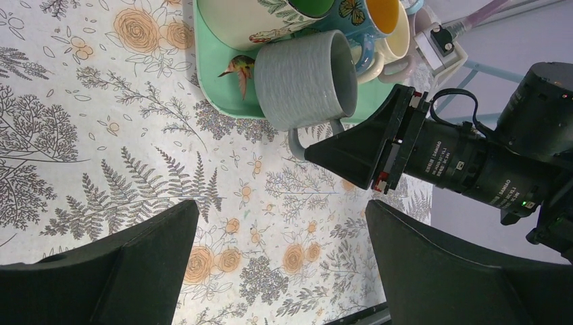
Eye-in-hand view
**Question:** Find the displacement vector from the gripper fingertips to the mug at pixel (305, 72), in centimetres, with components along the camera axes, x right, y down, z forward.
**Answer:** [1.9, -10.8, 13.1]

**Question:** Could you estimate the x, y, z coordinates of the handle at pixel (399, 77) relative to the camera? I'd like them in centimetres, and the axes are x right, y down, z forward.
**Answer:** [18.9, -15.0, 49.3]

